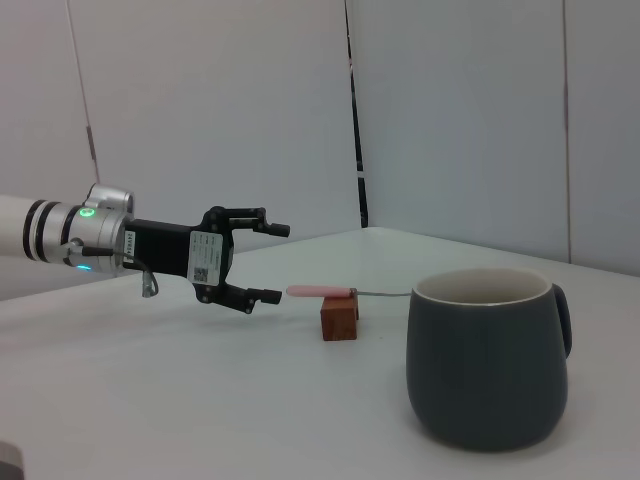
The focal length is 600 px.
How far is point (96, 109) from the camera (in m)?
0.82
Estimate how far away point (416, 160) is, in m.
0.91
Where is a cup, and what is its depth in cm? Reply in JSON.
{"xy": [490, 332], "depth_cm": 32.2}
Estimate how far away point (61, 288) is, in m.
0.85
